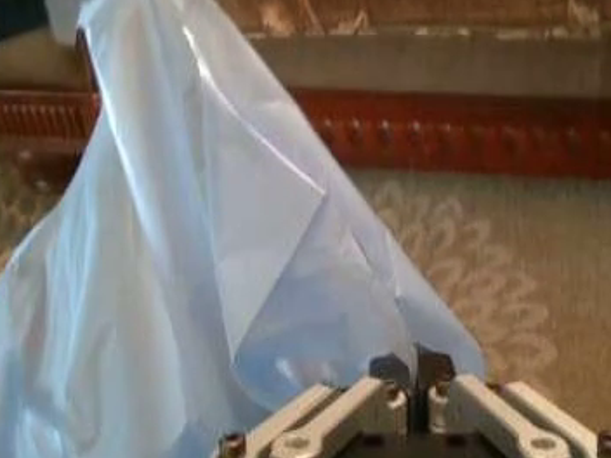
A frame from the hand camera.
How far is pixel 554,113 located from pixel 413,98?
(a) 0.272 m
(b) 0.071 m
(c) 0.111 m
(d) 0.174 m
(d)
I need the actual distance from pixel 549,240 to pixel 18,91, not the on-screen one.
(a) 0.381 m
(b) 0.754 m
(b)
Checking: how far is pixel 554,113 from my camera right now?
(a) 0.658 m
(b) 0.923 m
(a)
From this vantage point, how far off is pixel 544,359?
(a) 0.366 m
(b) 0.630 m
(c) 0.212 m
(b)
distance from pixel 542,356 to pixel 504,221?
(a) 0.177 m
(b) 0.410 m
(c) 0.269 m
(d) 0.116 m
(a)
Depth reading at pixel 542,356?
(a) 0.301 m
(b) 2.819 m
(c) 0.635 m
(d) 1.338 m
(c)
